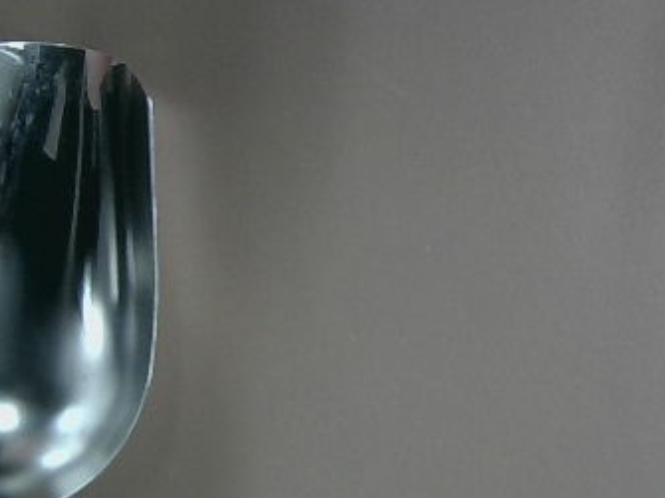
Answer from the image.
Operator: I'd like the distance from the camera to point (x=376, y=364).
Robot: about 31.9 cm
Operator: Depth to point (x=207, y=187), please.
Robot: about 31.6 cm
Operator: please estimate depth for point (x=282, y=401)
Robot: about 32.3 cm
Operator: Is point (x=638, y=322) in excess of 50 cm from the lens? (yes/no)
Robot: no
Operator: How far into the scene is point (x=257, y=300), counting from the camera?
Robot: about 31.9 cm
